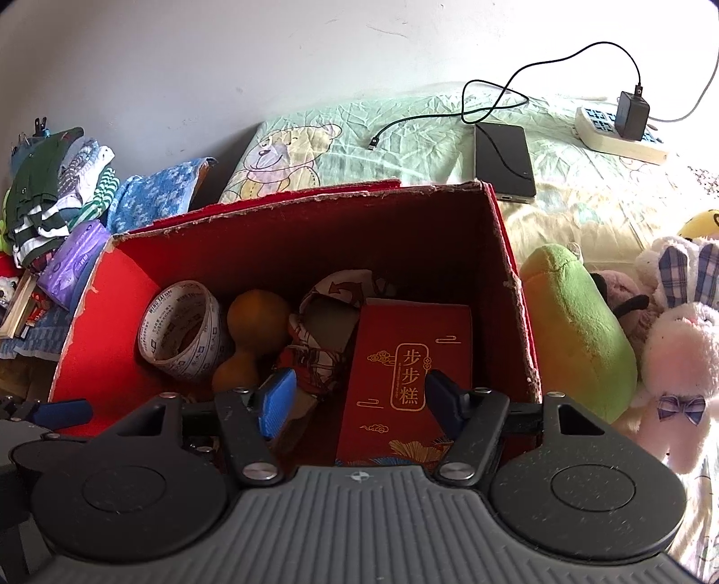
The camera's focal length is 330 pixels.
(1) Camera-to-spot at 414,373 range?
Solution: 8 inches.
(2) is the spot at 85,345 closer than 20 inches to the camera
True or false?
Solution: True.
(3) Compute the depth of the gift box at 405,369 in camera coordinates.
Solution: 9 inches.
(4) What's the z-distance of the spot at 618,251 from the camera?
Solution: 11 inches.
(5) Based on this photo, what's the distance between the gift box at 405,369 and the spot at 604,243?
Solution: 11 inches.
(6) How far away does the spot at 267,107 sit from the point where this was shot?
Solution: 22 inches.
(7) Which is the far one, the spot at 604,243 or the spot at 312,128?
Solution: The spot at 312,128.
